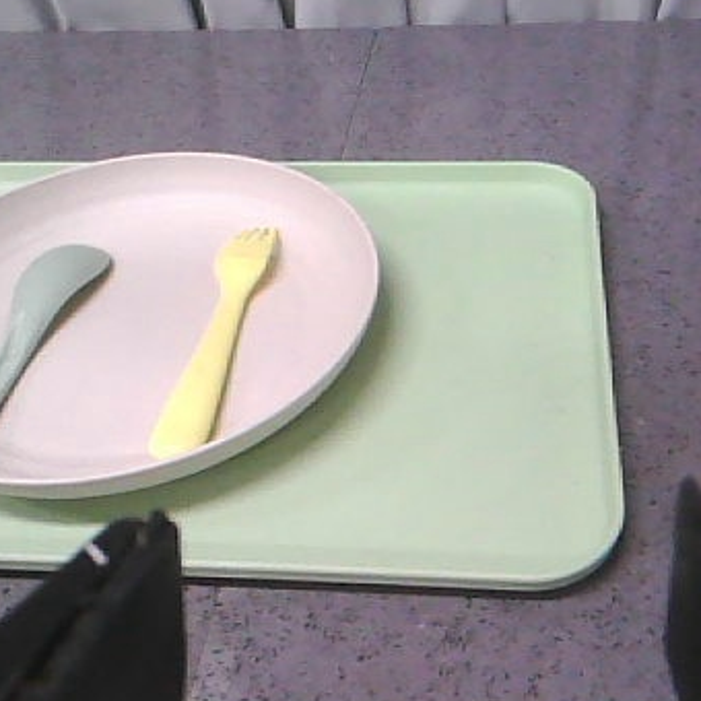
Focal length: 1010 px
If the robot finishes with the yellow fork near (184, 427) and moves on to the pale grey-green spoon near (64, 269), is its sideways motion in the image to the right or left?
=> left
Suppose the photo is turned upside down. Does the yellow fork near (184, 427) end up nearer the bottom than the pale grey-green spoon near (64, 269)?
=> no
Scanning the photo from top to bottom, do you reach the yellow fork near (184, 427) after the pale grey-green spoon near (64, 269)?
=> yes
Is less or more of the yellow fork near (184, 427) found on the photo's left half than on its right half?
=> more
